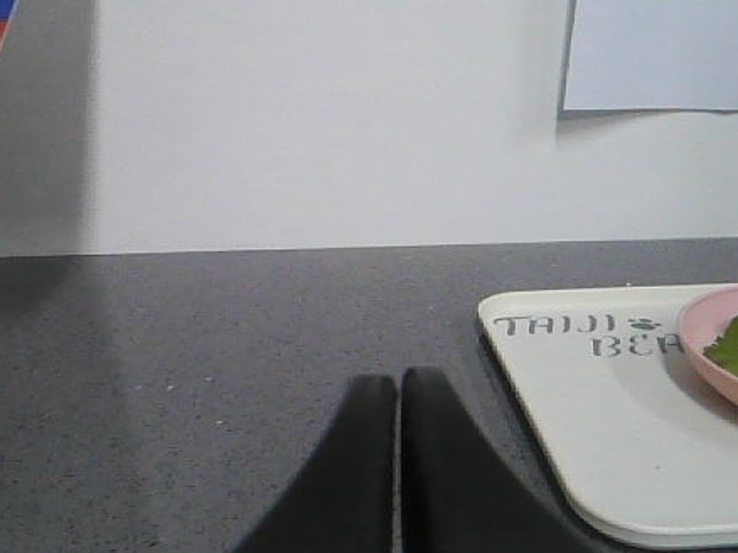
Pixel (x=678, y=193) and pixel (x=683, y=280) differ in depth, and the closer of them is pixel (x=683, y=280).
Along the camera's viewing axis, pixel (x=472, y=466) is 4 inches out.
In the real scene, pixel (x=470, y=275) and pixel (x=678, y=193) are separated by 9 inches, point to point.
The distance between the camera and pixel (x=470, y=275) comes out to 25 inches.
The 3D distance between pixel (x=342, y=204) and pixel (x=565, y=176) comes to 8 inches.
The distance between the lens and pixel (x=565, y=176) is 28 inches.
Measured in 3D, the distance from pixel (x=661, y=272) to pixel (x=472, y=466) is 23 inches.
